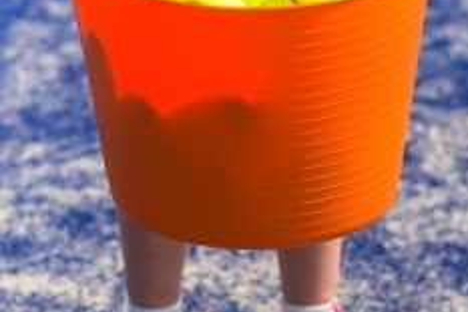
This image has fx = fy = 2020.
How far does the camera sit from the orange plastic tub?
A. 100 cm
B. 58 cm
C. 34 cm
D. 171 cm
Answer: D. 171 cm
